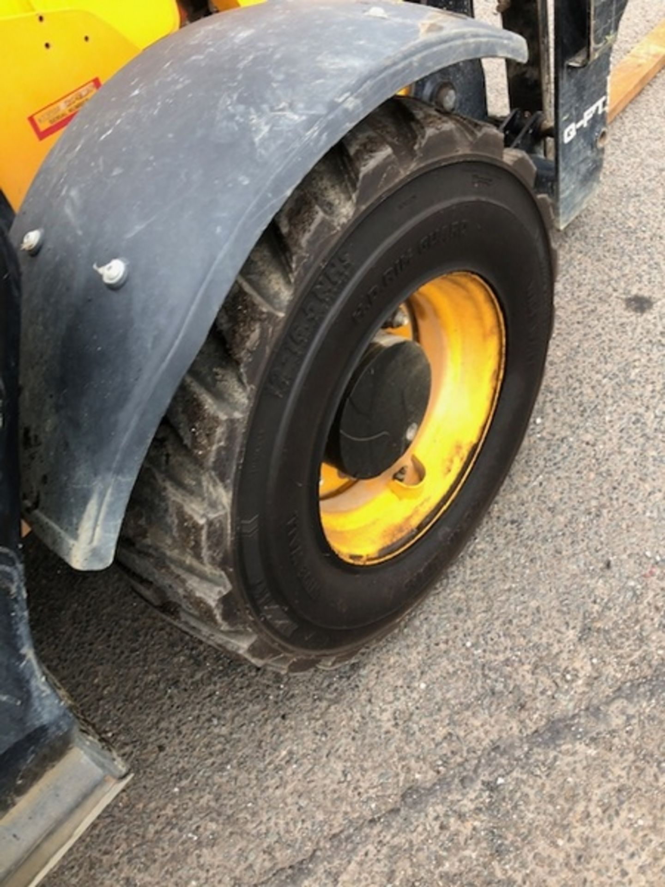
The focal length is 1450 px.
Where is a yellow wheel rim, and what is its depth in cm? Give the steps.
Location: (442, 431)
Edge pixels: (365, 561), (487, 285)
Span in pixels = √((487 − 365)² + (561 − 285)²) = 302 px
Real span ≈ 48.5 cm
Depth = focal length × real span ÷ span in pixels = 1450 × 48.5 ÷ 302 = 232.9 cm
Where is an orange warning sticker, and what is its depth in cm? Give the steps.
Location: (62, 110)
Edge pixels: (34, 131), (100, 81)
Span in pixels = √((100 − 34)² + (131 − 81)²) = 83 px
Real span ≈ 11.3 cm
Depth = focal length × real span ÷ span in pixels = 1450 × 11.3 ÷ 83 = 197.4 cm
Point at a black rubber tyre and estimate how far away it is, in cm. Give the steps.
Location: (295, 373)
Edge pixels: (207, 640), (468, 121)
Span in pixels = √((468 − 207)² + (640 − 121)²) = 581 px
Real span ≈ 76.2 cm
Depth = focal length × real span ÷ span in pixels = 1450 × 76.2 ÷ 581 = 190.2 cm
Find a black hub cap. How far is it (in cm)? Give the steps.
Location: (380, 407)
Edge pixels: (350, 475), (409, 340)
Span in pixels = √((409 − 350)² + (475 − 340)²) = 147 px
Real span ≈ 21.5 cm
Depth = focal length × real span ÷ span in pixels = 1450 × 21.5 ÷ 147 = 212.1 cm
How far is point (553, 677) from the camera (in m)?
2.303
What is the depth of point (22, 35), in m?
1.901
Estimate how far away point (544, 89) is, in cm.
273.2
